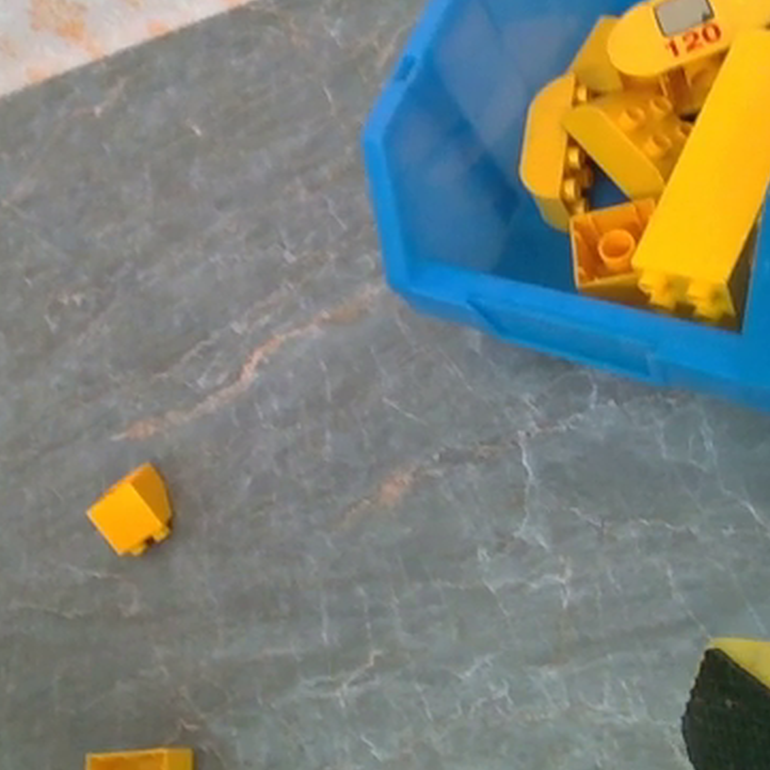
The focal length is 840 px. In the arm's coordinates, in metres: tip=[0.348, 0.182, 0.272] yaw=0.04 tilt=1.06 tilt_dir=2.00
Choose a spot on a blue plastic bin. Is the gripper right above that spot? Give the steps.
Blue plastic bin: pixel (583, 316)
Going straight down, the gripper lands at: (690, 754)
Offset right in the image ≈ 0.005 m, after correcting for the viewing angle (in raw pixels, the point is left of the landing spot)
Offset up in the image ≈ 0.142 m
Image right, in the arm's axes = (cos(yaw), sin(yaw)) = (cos(0.04), sin(0.04)) = (0.999, 0.040)
Image up, in the arm's axes = (-sin(yaw), cos(yaw)) = (-0.040, 0.999)
Move = offset right · image right + offset up · image up = 0.005 · (0.999, 0.040) + 0.142 · (-0.040, 0.999) = (-0.001, 0.142) m
Target = tip + move = (0.348, 0.182) + (-0.001, 0.142) = (0.347, 0.324) m
Distance to move = √((-0.001)² + 0.142²) = 0.142 m
Lined up (within 0.02 m)? 0.142 ≥ 0.02, so no
